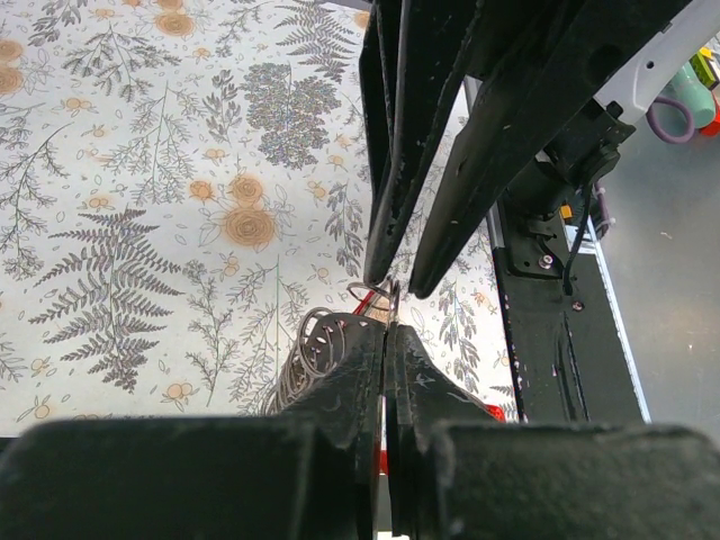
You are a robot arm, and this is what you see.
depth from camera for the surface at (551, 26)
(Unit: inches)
4.0 inches

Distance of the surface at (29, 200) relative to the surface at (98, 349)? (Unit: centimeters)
14.5 centimeters

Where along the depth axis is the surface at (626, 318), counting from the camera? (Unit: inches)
18.4 inches

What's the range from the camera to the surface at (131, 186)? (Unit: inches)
17.0 inches

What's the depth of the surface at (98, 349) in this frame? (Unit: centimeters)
35.7 centimeters

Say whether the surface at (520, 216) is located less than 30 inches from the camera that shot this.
yes

